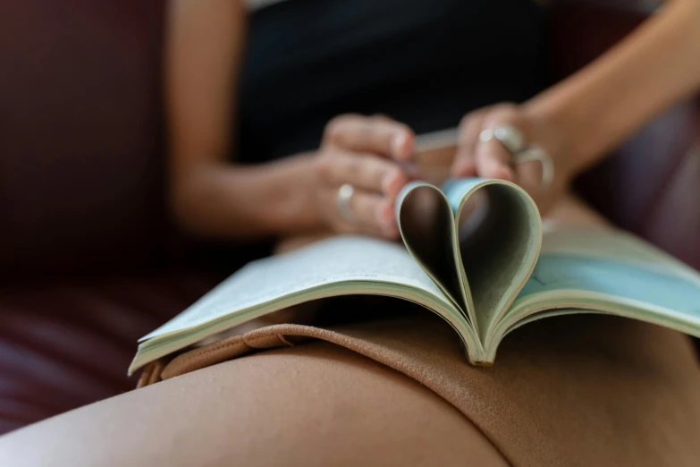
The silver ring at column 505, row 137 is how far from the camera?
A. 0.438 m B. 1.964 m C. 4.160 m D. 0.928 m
A. 0.438 m
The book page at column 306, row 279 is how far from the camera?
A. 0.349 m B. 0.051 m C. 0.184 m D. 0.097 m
A. 0.349 m
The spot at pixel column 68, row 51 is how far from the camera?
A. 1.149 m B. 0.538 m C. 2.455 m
B. 0.538 m
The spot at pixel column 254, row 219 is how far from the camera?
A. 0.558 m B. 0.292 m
A. 0.558 m
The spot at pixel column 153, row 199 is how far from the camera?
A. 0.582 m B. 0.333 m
A. 0.582 m
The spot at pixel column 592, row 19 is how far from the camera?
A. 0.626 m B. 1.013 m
A. 0.626 m
